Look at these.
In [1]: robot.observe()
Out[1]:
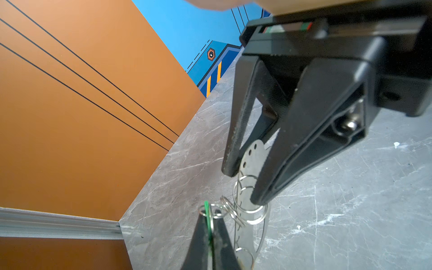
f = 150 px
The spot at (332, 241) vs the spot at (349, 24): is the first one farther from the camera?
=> yes
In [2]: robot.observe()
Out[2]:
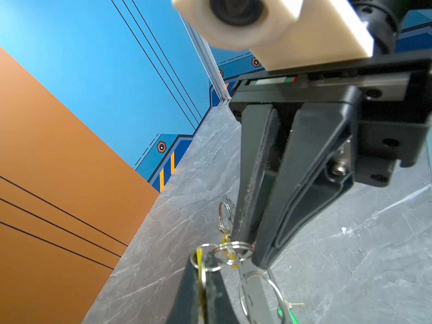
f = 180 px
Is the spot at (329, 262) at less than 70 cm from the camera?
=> yes
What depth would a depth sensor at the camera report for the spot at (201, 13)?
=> 6.0 cm
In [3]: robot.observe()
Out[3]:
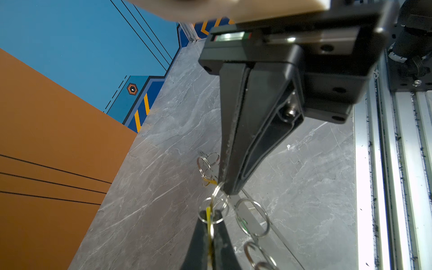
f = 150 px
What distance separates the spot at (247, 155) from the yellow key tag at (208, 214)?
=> 4.0 cm
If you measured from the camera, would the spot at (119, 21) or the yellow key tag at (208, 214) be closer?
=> the yellow key tag at (208, 214)
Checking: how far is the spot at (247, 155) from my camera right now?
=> 9.7 cm
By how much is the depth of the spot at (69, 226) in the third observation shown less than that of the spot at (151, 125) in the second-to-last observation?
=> 18.4 cm
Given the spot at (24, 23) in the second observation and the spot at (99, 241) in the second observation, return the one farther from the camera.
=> the spot at (99, 241) in the second observation
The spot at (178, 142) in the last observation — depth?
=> 53.2 cm
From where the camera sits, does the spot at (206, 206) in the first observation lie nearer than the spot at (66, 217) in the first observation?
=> yes
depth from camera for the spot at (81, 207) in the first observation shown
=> 50.2 cm
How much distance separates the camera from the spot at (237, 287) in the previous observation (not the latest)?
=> 40.4 cm
